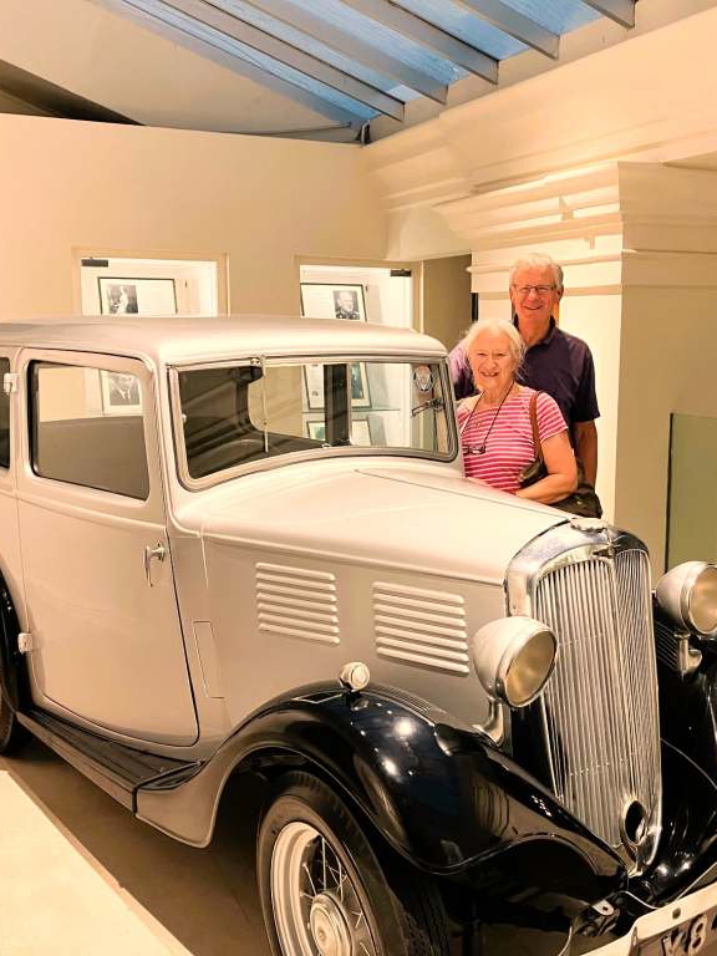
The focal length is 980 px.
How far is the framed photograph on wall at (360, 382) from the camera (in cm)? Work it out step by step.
Edge pixels: (357, 362), (362, 407)
Real span ~ 14.2 cm
Apparent span = sqrt((362 - 357)**2 + (407 - 362)**2) = 45 px
Depth = focal length * real span / apparent span = 980 * 14.2 / 45 = 309.2 cm
